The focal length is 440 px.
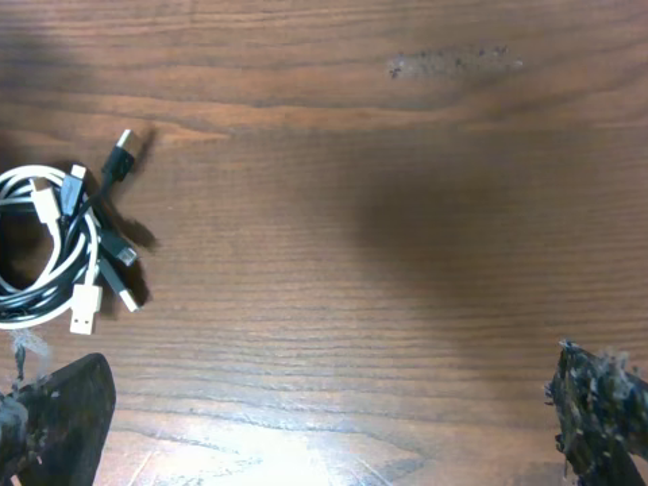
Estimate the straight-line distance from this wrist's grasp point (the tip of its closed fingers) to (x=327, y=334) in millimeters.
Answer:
145

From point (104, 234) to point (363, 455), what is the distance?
0.183 metres

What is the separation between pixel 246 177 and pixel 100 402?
185mm

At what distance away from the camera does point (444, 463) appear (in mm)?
222

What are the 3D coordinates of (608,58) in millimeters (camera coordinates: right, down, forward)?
(168, -109, 256)

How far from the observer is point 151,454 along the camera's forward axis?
23.5 cm

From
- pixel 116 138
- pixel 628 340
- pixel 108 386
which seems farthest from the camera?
pixel 116 138

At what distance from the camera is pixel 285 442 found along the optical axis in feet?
0.756

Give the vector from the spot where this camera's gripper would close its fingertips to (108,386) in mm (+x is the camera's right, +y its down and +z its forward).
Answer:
(-46, -4, -1)

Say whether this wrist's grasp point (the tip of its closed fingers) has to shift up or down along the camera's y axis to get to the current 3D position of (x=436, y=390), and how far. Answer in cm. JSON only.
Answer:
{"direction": "down", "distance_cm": 4.3}

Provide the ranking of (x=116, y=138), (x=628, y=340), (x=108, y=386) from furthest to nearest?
(x=116, y=138)
(x=628, y=340)
(x=108, y=386)

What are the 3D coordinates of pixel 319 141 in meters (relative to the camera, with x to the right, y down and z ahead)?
(-0.003, -0.061, 0.261)

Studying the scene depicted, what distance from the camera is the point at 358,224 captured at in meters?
0.249

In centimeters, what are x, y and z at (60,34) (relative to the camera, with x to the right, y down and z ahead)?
(-17.7, -14.0, 29.0)

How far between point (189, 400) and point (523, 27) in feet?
0.960

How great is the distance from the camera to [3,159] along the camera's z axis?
0.276 metres

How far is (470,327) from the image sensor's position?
234mm

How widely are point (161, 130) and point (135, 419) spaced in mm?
170

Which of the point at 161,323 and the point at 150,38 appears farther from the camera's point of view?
the point at 150,38

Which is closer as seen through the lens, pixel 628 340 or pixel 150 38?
pixel 628 340

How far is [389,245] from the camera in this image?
0.246 m

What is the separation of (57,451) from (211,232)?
183 millimetres

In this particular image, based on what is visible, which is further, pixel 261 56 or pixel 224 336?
pixel 261 56

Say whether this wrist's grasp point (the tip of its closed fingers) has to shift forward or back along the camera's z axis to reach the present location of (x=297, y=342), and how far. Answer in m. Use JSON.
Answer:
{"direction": "forward", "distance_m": 0.145}

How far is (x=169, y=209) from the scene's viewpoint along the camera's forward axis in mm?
260

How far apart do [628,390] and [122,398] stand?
24.2 cm

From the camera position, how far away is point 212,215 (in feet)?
0.845
